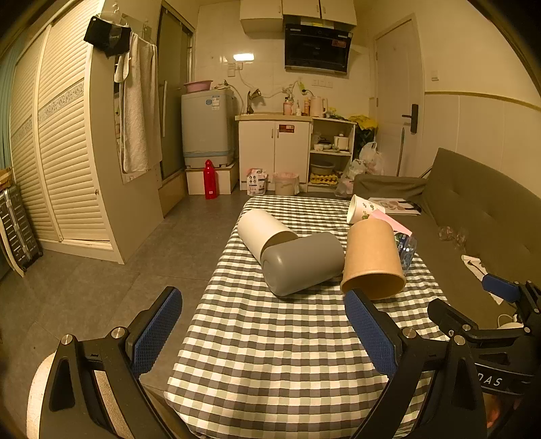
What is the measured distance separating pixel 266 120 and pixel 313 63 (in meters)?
0.95

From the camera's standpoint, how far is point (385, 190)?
116.1cm

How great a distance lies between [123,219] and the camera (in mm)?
1074

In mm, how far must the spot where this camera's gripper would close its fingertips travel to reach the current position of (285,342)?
126

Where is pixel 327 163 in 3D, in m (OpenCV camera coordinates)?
(0.735, -0.765, 2.169)

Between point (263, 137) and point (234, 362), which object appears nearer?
point (234, 362)

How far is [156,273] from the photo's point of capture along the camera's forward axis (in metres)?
1.04

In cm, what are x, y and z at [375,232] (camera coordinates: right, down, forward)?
(14.8, 0.1, 24.5)

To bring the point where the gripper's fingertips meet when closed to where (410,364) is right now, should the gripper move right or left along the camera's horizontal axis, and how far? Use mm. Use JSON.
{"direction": "right", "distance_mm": 51}

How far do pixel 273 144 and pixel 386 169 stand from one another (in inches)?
46.86

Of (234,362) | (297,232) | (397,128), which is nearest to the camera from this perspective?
(234,362)

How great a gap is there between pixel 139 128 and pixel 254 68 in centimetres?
164.4

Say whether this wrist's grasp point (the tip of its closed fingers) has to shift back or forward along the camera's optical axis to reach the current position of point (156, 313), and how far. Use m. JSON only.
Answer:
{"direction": "back", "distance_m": 0.050}

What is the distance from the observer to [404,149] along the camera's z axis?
143.6 cm

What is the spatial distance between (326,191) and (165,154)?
1.66 m

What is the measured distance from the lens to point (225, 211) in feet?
5.73

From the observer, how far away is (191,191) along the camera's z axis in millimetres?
2108

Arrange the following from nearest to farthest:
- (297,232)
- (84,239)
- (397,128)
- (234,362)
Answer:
1. (234,362)
2. (297,232)
3. (84,239)
4. (397,128)

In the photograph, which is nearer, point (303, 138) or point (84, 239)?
point (84, 239)

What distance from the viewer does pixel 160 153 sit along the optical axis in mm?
1394

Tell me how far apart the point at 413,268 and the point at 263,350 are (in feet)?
1.02

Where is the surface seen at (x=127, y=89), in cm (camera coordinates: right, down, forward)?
(-81.3, -85.7, 84.0)

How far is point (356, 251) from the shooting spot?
24.5 cm

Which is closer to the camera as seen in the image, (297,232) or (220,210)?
(297,232)

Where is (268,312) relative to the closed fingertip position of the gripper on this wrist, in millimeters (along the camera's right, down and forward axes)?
(8, 70, 123)

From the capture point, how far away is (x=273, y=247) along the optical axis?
0.880 feet

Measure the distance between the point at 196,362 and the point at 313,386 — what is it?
0.12m
